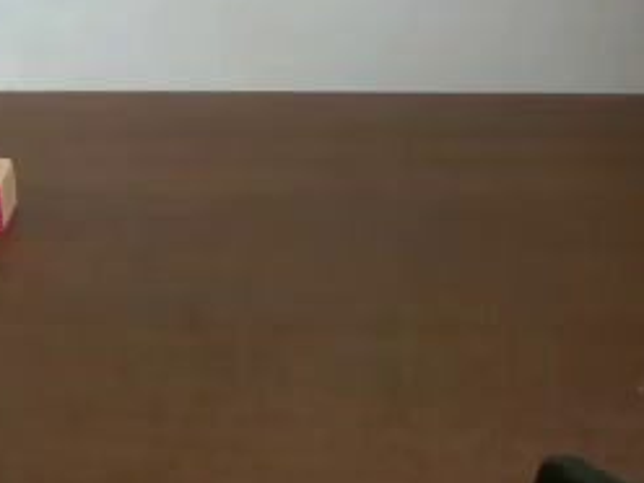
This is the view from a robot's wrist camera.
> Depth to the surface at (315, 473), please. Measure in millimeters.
324 millimeters.
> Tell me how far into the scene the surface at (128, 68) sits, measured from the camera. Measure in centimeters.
61.6 centimeters.
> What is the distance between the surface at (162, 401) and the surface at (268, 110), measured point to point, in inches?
12.0 inches.
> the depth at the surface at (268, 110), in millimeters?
603 millimeters.
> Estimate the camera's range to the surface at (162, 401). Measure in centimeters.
34.4 centimeters.
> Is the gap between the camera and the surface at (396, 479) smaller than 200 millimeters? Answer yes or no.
No.
